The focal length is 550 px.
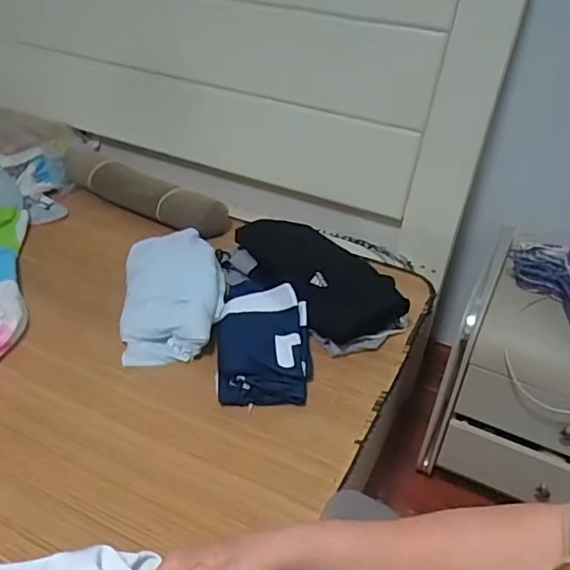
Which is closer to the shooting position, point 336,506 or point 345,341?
point 336,506

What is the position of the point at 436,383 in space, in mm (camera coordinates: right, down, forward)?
(422, 273, 1545)

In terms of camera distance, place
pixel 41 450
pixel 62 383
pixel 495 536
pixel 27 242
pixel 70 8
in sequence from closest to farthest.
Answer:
pixel 495 536 → pixel 41 450 → pixel 62 383 → pixel 27 242 → pixel 70 8

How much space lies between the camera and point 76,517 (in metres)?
0.691

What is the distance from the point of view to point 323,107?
49.39 inches

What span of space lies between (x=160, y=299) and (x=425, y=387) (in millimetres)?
890

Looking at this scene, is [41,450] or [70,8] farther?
[70,8]

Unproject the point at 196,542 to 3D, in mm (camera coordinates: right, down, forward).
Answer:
(-106, 310, 667)

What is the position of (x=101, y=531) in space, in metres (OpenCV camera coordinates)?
(-0.223, 0.300, 0.675)

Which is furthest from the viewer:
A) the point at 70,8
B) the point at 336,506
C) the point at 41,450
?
the point at 70,8

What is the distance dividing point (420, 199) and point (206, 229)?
652 mm

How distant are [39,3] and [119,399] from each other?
1.127 meters

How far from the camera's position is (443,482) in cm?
123.2

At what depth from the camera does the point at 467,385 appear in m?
1.083

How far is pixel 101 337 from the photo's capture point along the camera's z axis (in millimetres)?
979

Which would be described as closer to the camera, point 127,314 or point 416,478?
point 127,314

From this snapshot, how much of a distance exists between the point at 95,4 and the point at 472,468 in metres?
1.362

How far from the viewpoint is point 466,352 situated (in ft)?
3.495

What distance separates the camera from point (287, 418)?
85.0cm

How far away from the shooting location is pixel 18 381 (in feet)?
2.875

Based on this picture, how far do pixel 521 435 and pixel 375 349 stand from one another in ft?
1.159

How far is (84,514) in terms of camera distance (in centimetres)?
69.4

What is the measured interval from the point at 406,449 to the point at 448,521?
1.194m
